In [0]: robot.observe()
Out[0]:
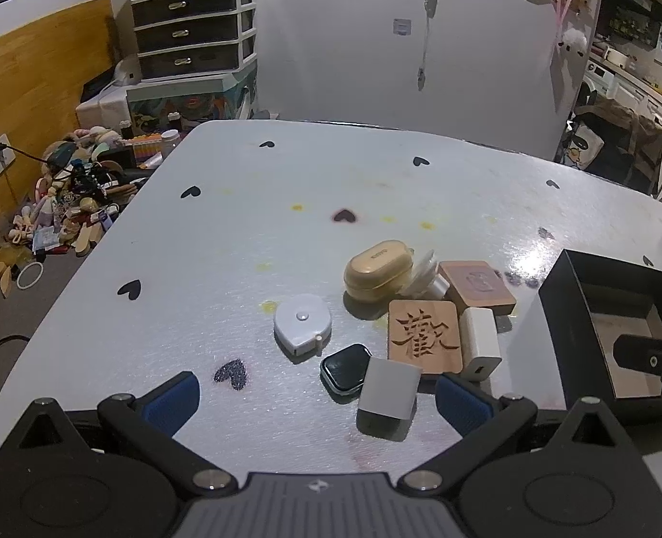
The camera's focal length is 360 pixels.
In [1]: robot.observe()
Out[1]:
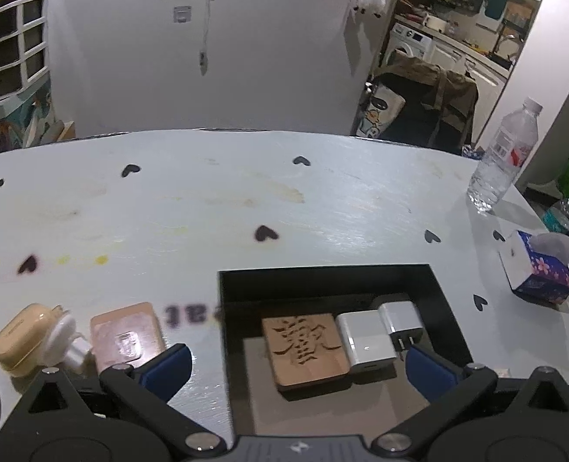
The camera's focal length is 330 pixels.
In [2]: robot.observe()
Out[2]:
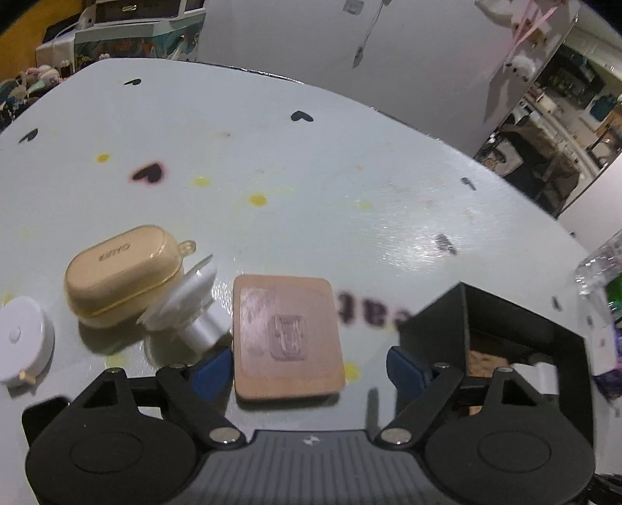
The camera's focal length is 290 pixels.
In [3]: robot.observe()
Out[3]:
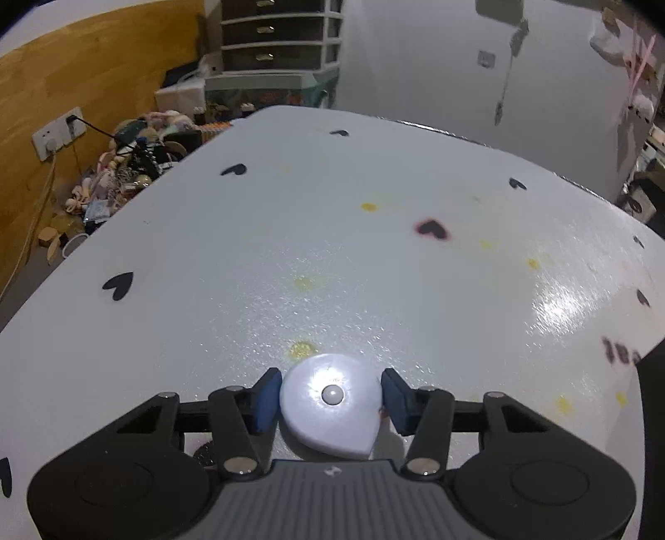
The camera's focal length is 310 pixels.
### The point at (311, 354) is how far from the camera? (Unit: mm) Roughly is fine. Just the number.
183

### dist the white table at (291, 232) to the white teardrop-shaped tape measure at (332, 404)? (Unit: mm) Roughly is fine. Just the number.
153

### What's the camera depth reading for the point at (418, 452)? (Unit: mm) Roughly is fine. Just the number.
66

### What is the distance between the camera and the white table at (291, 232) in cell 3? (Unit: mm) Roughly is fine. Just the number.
250

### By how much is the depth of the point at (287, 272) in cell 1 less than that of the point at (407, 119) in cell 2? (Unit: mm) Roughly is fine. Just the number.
642

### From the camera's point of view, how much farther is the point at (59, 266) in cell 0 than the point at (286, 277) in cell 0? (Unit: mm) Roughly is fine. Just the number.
274

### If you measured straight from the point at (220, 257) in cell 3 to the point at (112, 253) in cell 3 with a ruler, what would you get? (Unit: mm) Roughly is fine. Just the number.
114

